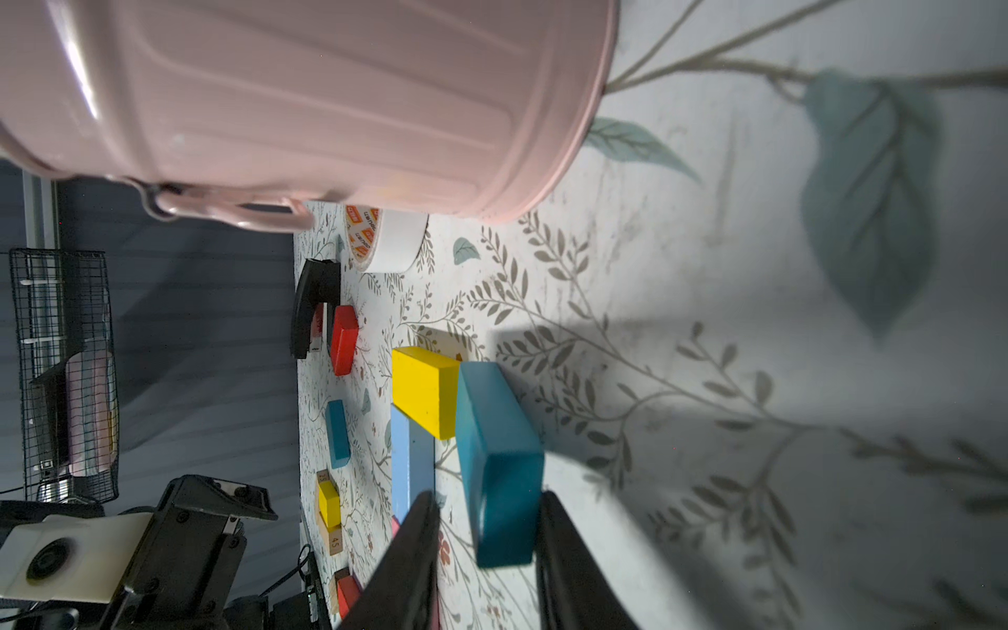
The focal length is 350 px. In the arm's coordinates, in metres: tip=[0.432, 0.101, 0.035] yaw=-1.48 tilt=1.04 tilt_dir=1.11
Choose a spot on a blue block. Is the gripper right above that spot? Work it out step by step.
Blue block: pixel (502, 460)
Where the gripper would land: (490, 510)
Offset right in the image: about 0.012 m
Offset up in the image: about 0.017 m
Image right, in the arm's axes = (cos(yaw), sin(yaw)) = (cos(-1.48), sin(-1.48)) = (0.091, -0.996)
Image up, in the arm's axes = (-sin(yaw), cos(yaw)) = (0.996, 0.091)
Move = offset right * image right + offset up * image up = 0.012 * (0.091, -0.996) + 0.017 * (0.996, 0.091) = (0.018, -0.010) m
Target = tip + move = (0.432, 0.101) + (0.018, -0.010) = (0.450, 0.091) m
Distance to move = sqrt(0.018^2 + (-0.010)^2) = 0.021 m
Lined up (within 0.02 m)? 0.021 >= 0.02, so no
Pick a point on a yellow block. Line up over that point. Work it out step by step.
Yellow block: pixel (425, 373)
Where the gripper would land: (490, 510)
Offset right in the image: about -0.071 m
Offset up in the image: about 0.023 m
Image right, in the arm's axes = (cos(yaw), sin(yaw)) = (cos(-1.48), sin(-1.48)) = (0.091, -0.996)
Image up, in the arm's axes = (-sin(yaw), cos(yaw)) = (0.996, 0.091)
Move = offset right * image right + offset up * image up = -0.071 * (0.091, -0.996) + 0.023 * (0.996, 0.091) = (0.016, 0.073) m
Target = tip + move = (0.432, 0.101) + (0.016, 0.073) = (0.448, 0.174) m
Distance to move = sqrt(0.016^2 + 0.073^2) = 0.075 m
Lined up before the move (within 0.02 m)? 0.075 >= 0.02, so no
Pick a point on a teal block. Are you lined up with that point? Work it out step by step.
Teal block: pixel (334, 410)
Where the gripper would land: (490, 510)
Offset right in the image: about -0.333 m
Offset up in the image: about -0.052 m, after correcting for the viewing angle (in raw pixels, the point is above the landing spot)
Image right, in the arm's axes = (cos(yaw), sin(yaw)) = (cos(-1.48), sin(-1.48)) = (0.091, -0.996)
Image up, in the arm's axes = (-sin(yaw), cos(yaw)) = (0.996, 0.091)
Move = offset right * image right + offset up * image up = -0.333 * (0.091, -0.996) + (-0.052) * (0.996, 0.091) = (-0.082, 0.327) m
Target = tip + move = (0.432, 0.101) + (-0.082, 0.327) = (0.350, 0.428) m
Distance to move = sqrt((-0.082)^2 + 0.327^2) = 0.337 m
Lined up (within 0.02 m)? 0.337 >= 0.02, so no
